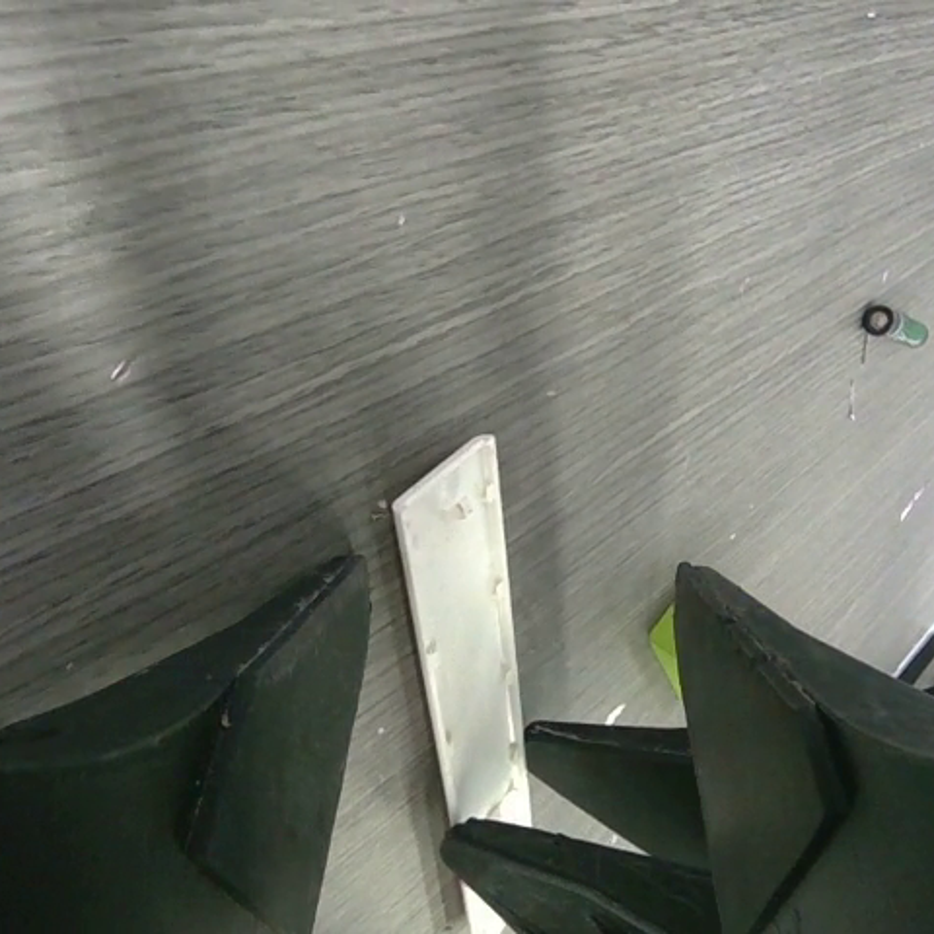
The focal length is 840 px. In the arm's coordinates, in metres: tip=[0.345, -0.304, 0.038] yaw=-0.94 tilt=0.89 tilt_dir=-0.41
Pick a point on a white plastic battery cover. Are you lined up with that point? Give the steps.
White plastic battery cover: at (448, 510)
Spot straight below the gripper: (437, 531)
Offset right in the picture ~ 0.003 m
Offset up in the picture ~ 0.004 m
Picture right, in the arm's axes = (cos(yaw), sin(yaw)) = (cos(-0.94), sin(-0.94)) = (0.590, -0.808)
Picture up, in the arm's axes = (-sin(yaw), cos(yaw)) = (0.808, 0.590)
Move = offset right * picture right + offset up * picture up = 0.003 * (0.590, -0.808) + 0.004 * (0.808, 0.590) = (0.005, 0.000) m
New position = tip + move = (0.345, -0.304) + (0.005, 0.000) = (0.350, -0.304) m
Length of the move = sqrt(0.005**2 + 0.000**2) = 0.005 m
Lined up (within 0.02 m)? 0.005 < 0.02, so yes
